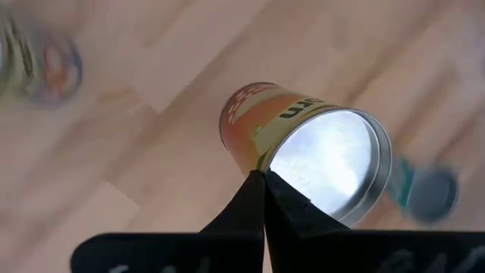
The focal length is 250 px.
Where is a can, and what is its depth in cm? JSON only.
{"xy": [41, 73], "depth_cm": 19.7}
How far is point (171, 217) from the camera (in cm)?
24.1
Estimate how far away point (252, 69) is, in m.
0.239
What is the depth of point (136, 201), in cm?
23.0
